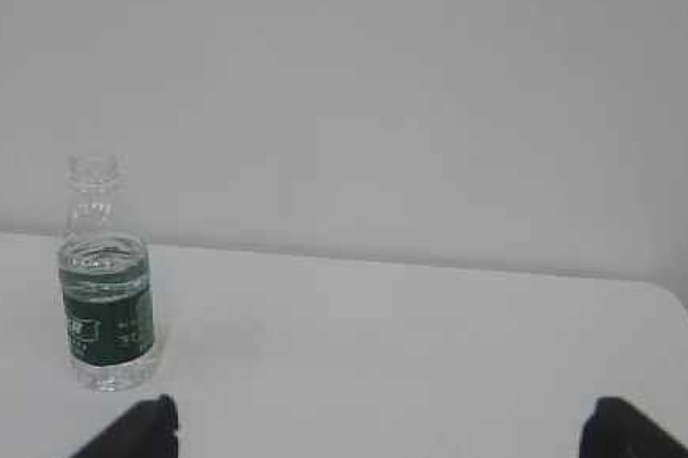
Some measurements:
Would moving the gripper 20 centimeters in its pointing direction leave it still before the bottle at <106, 282>?
Yes.

What lateral offset do the fingertips have to make up to be aligned with the bottle at <106, 282>? Give it in cm.
17.5 centimeters left.

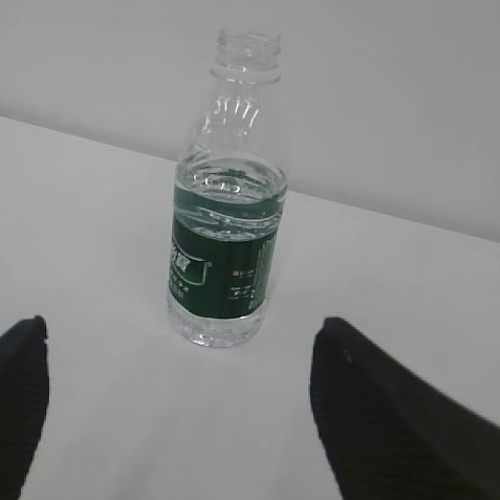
Would moving the gripper 10 centimeters in its pointing direction leave it still before the bottle at <229, 209>?
Yes.

What lateral offset do the fingertips have to make up to be aligned with the bottle at <229, 209>? Give it in cm.
2.8 centimeters right.

